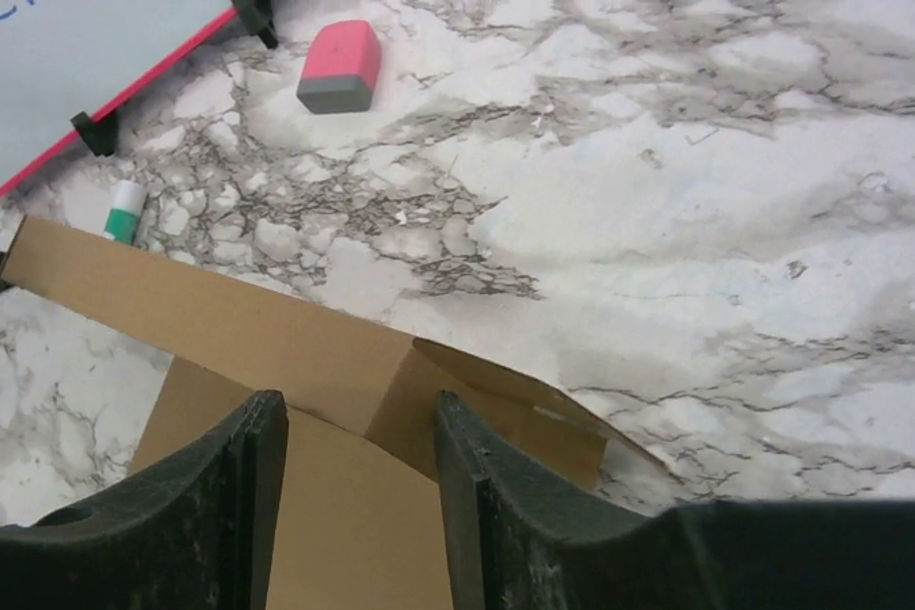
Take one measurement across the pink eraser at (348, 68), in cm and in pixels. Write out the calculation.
Physical size ≈ 4.6 cm
Opposite edges: (306, 58), (377, 76)
Size in the image = √((377 − 306)² + (76 − 58)²) = 73 px
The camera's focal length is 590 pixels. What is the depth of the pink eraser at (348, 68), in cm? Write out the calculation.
Depth = focal length × physical size / size in the image = 590 × 4.6 / 73 = 37.2 cm
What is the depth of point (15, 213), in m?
0.493
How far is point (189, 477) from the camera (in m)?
0.089
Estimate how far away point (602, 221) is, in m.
0.277
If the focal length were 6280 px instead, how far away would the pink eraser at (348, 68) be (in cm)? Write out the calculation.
Depth = focal length × physical size / size in the image = 6280 × 4.6 / 73 = 395.7 cm
